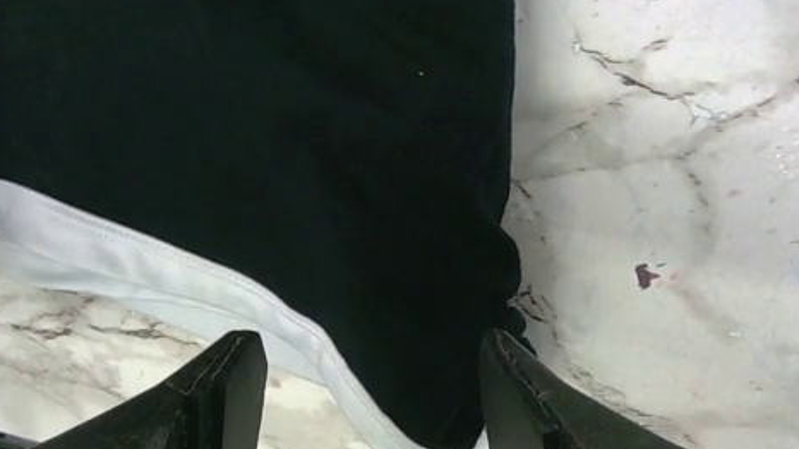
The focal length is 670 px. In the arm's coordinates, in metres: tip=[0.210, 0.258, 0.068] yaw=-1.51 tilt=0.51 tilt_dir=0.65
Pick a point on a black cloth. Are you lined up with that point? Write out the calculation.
Black cloth: at (239, 50)
Spot straight below the gripper: (405, 294)
Gap right in the image ≈ -0.045 m
Gap up in the image ≈ 0.058 m
Image right, in the arm's axes = (cos(yaw), sin(yaw)) = (cos(-1.51), sin(-1.51)) = (0.061, -0.998)
Image up, in the arm's axes = (-sin(yaw), cos(yaw)) = (0.998, 0.061)
Move = gap right × image right + gap up × image up = -0.045 × (0.061, -0.998) + 0.058 × (0.998, 0.061) = (0.055, 0.048) m
Goal = tip + move = (0.210, 0.258) + (0.055, 0.048) = (0.265, 0.306) m
Distance to move = √(0.055² + 0.048²) = 0.073 m
Lined up (within 0.02 m)? 0.073 ≥ 0.02, so no
